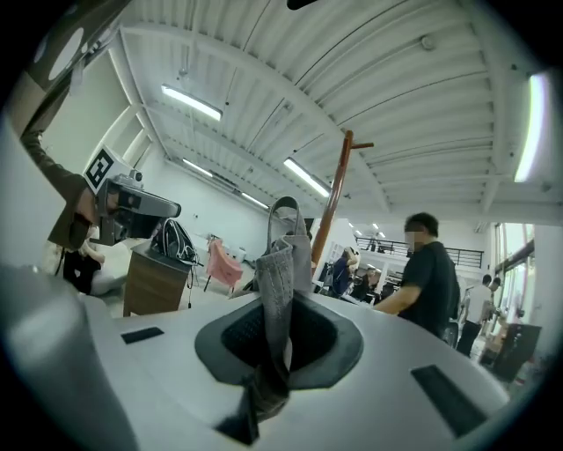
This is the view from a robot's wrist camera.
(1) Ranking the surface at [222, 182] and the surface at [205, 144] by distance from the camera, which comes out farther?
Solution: the surface at [222, 182]
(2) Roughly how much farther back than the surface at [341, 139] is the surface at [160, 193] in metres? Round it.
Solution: 2.5 meters
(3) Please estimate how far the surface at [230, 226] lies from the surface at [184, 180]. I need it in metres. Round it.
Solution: 2.7 meters
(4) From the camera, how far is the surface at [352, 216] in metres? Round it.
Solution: 3.3 meters
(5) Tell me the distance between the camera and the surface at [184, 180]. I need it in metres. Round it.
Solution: 4.4 meters
